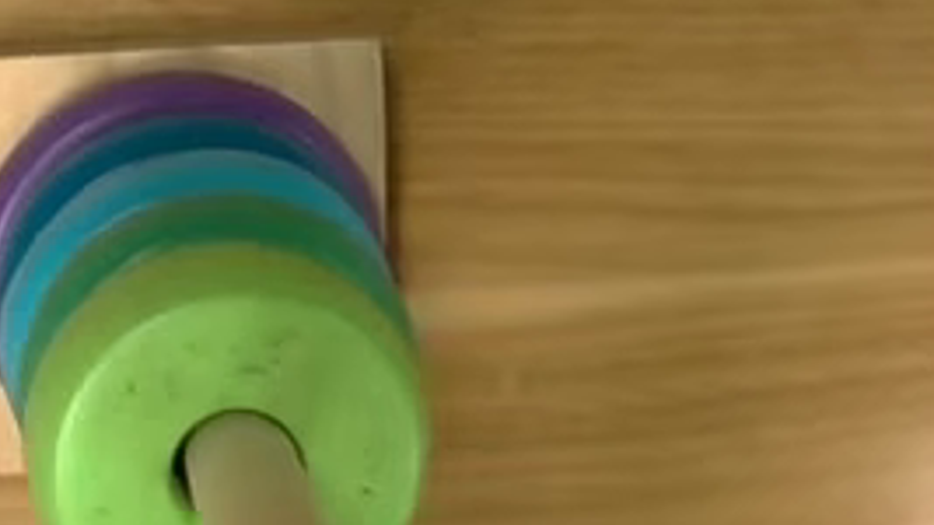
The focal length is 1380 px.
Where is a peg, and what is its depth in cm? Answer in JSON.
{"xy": [250, 488], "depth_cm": 15.7}
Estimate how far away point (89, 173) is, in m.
0.222
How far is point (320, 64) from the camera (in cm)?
26.2
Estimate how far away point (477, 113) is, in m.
0.290
